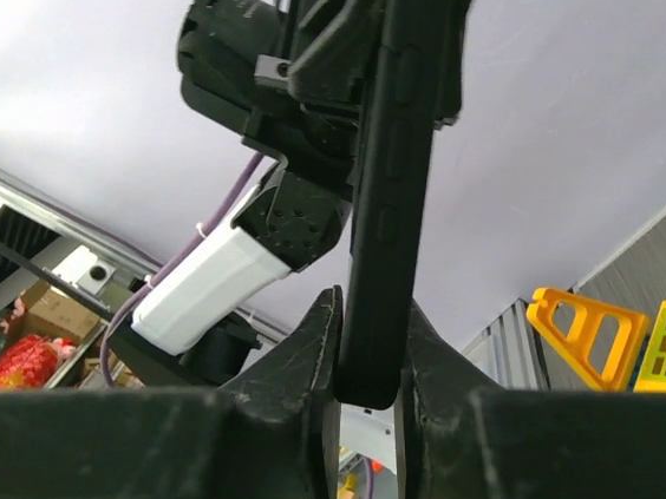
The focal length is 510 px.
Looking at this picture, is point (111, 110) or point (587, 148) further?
point (111, 110)

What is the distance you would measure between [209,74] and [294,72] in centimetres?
12.9

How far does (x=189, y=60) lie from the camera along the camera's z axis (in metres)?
0.280

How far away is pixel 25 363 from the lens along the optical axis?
12.063 ft

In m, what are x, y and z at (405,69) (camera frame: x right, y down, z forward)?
(0.013, -0.033, 0.091)

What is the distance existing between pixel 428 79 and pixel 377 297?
41 millimetres

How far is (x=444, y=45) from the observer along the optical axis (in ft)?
0.299

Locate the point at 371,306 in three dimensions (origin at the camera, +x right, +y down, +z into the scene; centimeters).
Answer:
(0.7, 1.0, 9.4)

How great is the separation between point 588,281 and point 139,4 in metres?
0.668

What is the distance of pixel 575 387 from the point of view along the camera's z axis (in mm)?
564

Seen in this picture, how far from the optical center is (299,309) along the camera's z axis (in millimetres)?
856

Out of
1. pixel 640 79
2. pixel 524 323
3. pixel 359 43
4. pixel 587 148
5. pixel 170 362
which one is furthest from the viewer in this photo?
pixel 524 323

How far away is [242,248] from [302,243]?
4.8cm

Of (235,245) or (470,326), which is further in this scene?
(470,326)

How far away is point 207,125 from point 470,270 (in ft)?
1.418

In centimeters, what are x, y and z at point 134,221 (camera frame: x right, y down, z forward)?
(-30.7, -4.4, 82.4)

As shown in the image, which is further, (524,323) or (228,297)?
(524,323)

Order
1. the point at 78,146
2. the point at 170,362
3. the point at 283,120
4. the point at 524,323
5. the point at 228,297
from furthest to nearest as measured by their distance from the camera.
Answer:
the point at 78,146, the point at 524,323, the point at 170,362, the point at 228,297, the point at 283,120

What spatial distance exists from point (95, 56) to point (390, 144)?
28.08 inches

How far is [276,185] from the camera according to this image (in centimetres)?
30.8

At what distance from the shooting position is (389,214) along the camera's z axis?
91 mm

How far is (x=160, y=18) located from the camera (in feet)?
2.108

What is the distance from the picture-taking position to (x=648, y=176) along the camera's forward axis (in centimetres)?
63.1
